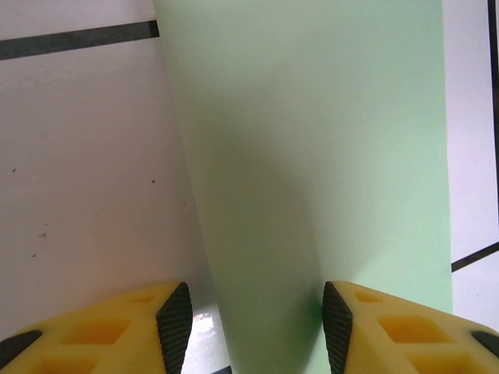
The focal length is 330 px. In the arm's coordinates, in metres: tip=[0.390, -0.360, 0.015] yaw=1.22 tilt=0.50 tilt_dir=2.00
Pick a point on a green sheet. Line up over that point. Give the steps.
Green sheet: at (309, 97)
Where the gripper would land: (250, 288)
Offset right in the picture ≈ 0.018 m
Offset up in the picture ≈ 0.056 m
Picture right, in the arm's axes = (cos(yaw), sin(yaw)) = (cos(1.22), sin(1.22)) = (0.344, 0.939)
Picture up, in the arm's axes = (-sin(yaw), cos(yaw)) = (-0.939, 0.344)
Move = offset right × picture right + offset up × picture up = 0.018 × (0.344, 0.939) + 0.056 × (-0.939, 0.344) = (-0.046, 0.036) m
Goal = tip + move = (0.390, -0.360) + (-0.046, 0.036) = (0.344, -0.324) m
Distance to move = √((-0.046)² + 0.036²) = 0.058 m
Lined up before moving (within 0.02 m)? 0.058 ≥ 0.02, so no
